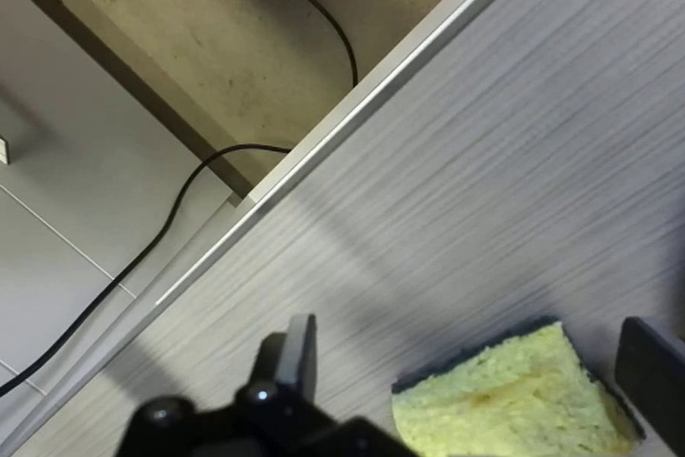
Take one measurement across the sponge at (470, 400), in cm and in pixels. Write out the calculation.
Physical size: about 6.7 cm
Edge pixels: (391, 409), (604, 386)
Size in pixels = sqrt((604 - 391)^2 + (409 - 386)^2) = 214 px
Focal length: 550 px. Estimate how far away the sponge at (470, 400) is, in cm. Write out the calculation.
Depth = focal length * physical size / size in pixels = 550 * 6.7 / 214 = 17.2 cm
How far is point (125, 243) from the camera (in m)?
0.879
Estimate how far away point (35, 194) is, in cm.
79.8
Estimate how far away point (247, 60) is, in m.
1.145
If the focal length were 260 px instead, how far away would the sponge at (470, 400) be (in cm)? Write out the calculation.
Depth = focal length * physical size / size in pixels = 260 * 6.7 / 214 = 8.1 cm
